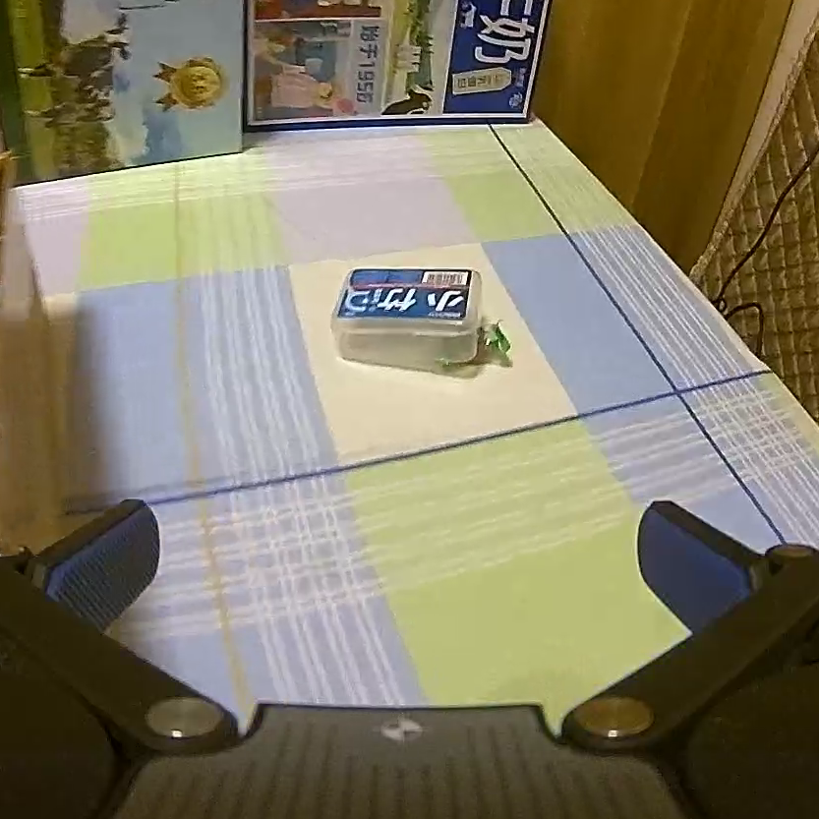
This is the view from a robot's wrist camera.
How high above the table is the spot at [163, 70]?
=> Measured up from the table, the spot at [163, 70] is at 3in.
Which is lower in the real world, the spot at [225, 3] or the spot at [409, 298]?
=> The one that's lower is the spot at [409, 298].
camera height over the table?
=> The camera is 12in above the table.
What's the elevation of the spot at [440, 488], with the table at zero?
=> The spot at [440, 488] is 0in above the table.
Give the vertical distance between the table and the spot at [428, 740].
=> Relative to the table, the height of the spot at [428, 740] is 10in.
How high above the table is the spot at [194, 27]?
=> Relative to the table, the height of the spot at [194, 27] is 5in.
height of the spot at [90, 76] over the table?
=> Measured up from the table, the spot at [90, 76] is at 4in.
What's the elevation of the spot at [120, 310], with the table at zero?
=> The spot at [120, 310] is 0in above the table.
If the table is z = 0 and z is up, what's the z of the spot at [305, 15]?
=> Measured up from the table, the spot at [305, 15] is at 4in.
